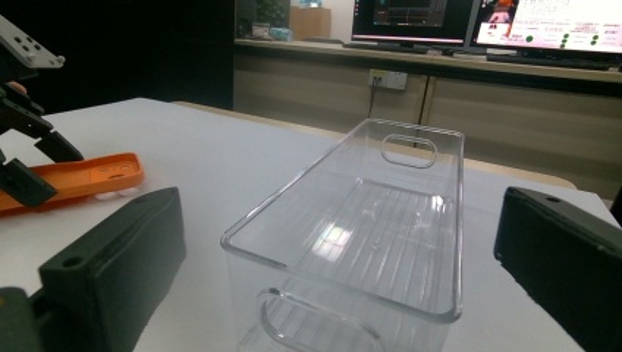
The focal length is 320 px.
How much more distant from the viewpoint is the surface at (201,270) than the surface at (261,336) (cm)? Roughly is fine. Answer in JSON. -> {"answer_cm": 7}
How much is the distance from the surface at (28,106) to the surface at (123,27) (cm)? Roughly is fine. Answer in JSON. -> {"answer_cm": 119}
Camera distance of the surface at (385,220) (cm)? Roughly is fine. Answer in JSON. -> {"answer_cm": 29}
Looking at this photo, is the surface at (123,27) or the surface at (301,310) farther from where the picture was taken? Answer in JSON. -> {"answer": "surface at (123,27)"}
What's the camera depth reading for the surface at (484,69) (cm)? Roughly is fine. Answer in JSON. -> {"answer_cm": 127}
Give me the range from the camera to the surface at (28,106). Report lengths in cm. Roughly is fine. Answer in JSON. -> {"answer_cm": 31}
